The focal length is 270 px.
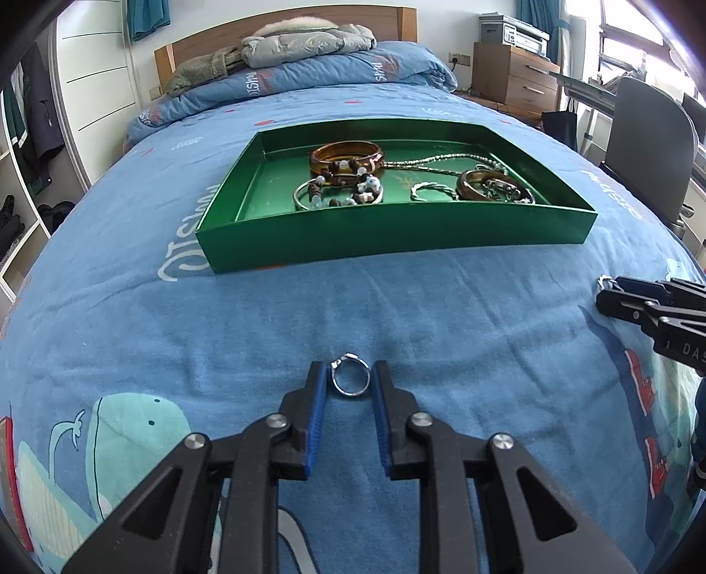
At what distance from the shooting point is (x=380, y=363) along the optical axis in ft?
0.372

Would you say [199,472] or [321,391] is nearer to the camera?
[199,472]

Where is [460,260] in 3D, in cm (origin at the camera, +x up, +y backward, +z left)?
(2.3, -15.6, -6.8)

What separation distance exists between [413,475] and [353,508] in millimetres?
39

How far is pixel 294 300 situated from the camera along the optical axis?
0.475 feet

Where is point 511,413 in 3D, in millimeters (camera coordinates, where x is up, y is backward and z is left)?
(-53, -99, -73)

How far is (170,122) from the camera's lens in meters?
0.803

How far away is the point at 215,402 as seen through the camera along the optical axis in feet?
0.366

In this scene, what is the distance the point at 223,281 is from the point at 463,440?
152mm

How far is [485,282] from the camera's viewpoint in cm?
14.4

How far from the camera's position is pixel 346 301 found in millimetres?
142

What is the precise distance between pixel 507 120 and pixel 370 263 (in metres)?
0.704

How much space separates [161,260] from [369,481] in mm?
205

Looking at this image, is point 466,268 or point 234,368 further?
point 466,268

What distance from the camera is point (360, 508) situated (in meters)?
0.083

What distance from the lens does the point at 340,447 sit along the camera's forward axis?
99 millimetres

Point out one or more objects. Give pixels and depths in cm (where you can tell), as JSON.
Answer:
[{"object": "bed", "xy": [176, 318], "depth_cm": 14.0}, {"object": "small silver ring", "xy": [350, 382]}, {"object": "green tray", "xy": [397, 230], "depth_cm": 15.0}, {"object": "beaded bracelet", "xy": [348, 181]}, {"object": "grey chair", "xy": [649, 146]}]
